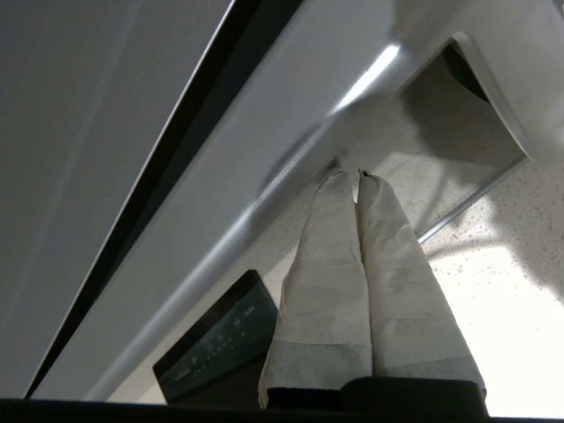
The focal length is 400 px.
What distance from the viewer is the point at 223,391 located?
39.9 centimetres

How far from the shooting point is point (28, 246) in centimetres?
22.0

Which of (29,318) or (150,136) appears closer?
(150,136)

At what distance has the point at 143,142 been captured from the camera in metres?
0.139

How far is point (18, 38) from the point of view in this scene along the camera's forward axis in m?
0.204

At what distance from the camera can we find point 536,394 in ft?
1.019

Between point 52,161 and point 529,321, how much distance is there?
34.7cm

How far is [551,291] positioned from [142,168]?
0.314 metres

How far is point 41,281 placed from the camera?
0.699ft

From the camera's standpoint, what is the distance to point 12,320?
24.8 cm

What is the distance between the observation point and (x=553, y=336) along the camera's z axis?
299mm

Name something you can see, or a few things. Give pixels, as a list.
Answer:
- curved handle (512,77)

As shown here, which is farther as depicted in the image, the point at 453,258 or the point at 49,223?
the point at 453,258

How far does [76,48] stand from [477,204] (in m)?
0.304

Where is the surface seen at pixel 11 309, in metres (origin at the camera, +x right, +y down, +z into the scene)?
(-0.158, 0.057, 0.248)

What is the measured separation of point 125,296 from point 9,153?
119 mm

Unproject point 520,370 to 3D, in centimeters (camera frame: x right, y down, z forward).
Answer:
(20.0, 13.3, 31.7)

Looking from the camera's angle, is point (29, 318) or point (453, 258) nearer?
point (29, 318)
